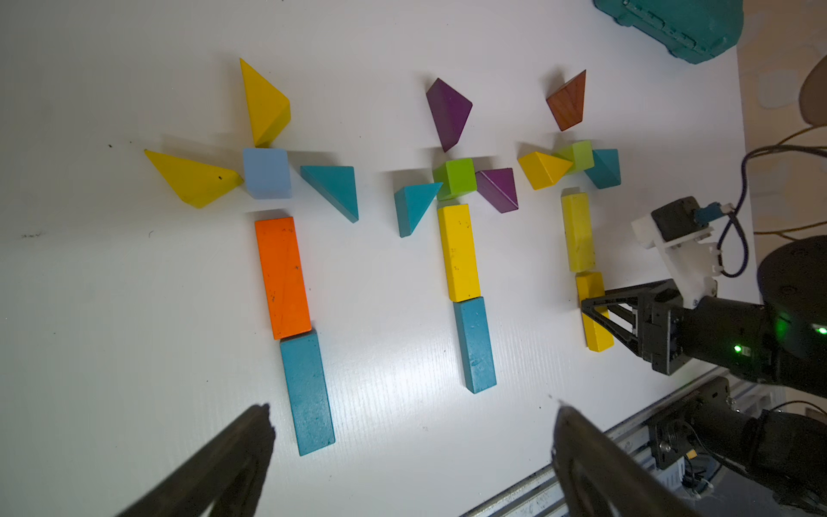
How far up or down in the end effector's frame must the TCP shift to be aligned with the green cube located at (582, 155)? 3.7 cm up
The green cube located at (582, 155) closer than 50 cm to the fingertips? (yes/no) yes
